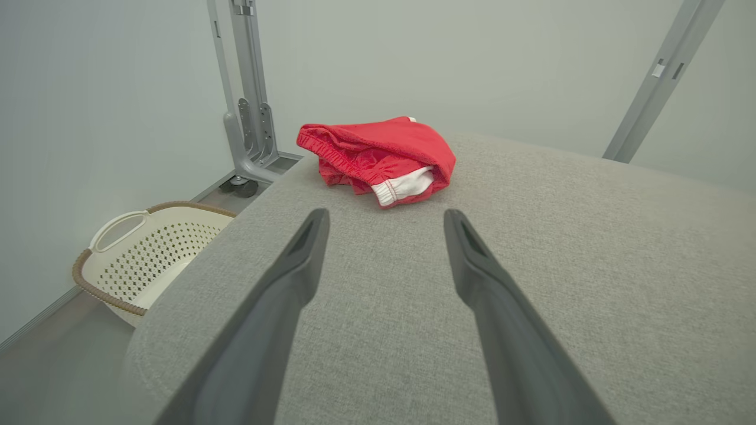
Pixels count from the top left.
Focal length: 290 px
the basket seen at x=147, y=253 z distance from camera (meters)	0.60
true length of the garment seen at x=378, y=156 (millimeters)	148
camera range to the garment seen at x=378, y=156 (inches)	12
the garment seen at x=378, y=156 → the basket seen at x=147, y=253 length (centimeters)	60
